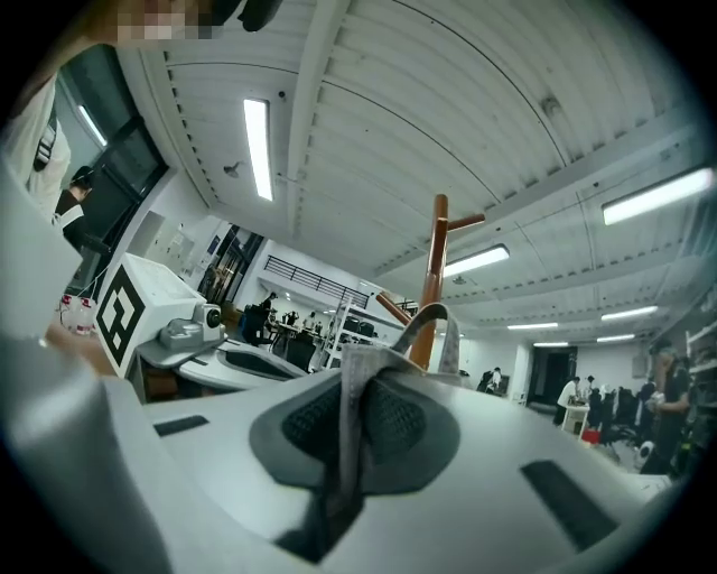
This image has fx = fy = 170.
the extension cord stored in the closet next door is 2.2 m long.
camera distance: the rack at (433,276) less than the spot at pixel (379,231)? Yep.
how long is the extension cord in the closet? 2.2 m
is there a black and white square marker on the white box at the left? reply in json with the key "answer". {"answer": "yes"}
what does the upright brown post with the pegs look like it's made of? wood, by the look of it
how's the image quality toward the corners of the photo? the corners are blacked out and the edges look blurry and warped, like a fisheye lens.
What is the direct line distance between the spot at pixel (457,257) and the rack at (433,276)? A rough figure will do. Approximately 237 centimeters.
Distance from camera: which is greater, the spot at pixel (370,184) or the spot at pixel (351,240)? The spot at pixel (351,240).
